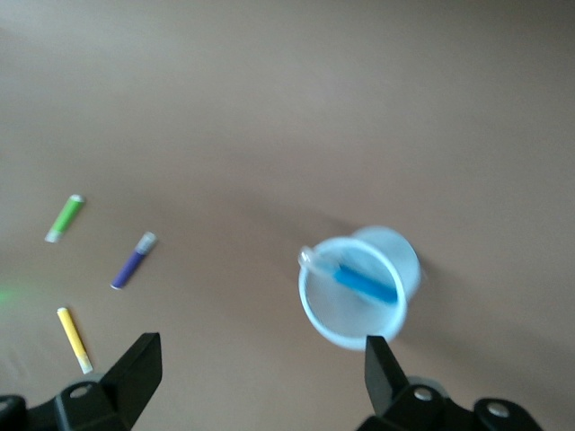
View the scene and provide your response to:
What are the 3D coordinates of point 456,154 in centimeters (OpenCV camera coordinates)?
(15.3, -5.7, 31.7)

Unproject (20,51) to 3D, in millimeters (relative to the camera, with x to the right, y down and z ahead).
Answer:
(-513, -315, 657)

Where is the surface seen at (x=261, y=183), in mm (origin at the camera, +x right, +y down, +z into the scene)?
(-34, -40, 422)

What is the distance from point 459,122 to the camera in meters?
0.314

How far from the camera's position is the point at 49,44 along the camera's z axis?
0.609m

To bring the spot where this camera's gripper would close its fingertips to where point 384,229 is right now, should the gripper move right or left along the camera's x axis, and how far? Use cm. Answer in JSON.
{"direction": "right", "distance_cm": 10.8}

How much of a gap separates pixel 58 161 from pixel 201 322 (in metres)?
0.414

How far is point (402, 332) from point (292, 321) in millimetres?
130

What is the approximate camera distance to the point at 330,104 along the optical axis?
1.219 ft

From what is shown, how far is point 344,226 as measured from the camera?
1.234 ft

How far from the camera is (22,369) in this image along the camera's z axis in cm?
77.3

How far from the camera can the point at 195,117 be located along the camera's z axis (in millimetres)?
463

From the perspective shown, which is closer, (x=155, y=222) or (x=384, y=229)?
(x=384, y=229)

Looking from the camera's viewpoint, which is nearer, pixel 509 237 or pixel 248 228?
pixel 509 237

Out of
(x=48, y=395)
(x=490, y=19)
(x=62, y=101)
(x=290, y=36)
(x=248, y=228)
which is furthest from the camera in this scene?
(x=48, y=395)

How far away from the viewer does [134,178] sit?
534mm

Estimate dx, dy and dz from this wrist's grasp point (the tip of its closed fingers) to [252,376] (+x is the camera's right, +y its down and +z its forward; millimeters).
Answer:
(-38, 151, 293)

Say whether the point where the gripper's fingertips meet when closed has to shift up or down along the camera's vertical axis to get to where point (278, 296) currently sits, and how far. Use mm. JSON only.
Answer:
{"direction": "down", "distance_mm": 38}

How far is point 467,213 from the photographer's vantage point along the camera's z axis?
31.7 cm

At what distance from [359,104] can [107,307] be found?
0.532 meters

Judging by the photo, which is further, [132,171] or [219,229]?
[132,171]

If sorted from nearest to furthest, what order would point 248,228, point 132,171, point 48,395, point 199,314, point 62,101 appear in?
point 248,228, point 199,314, point 132,171, point 62,101, point 48,395

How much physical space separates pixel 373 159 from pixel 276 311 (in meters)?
0.216

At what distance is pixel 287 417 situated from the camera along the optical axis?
43.5cm

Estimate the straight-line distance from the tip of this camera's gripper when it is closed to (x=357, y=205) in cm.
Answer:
23.1

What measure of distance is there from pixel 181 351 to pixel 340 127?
397 mm

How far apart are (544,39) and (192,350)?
1.760ft
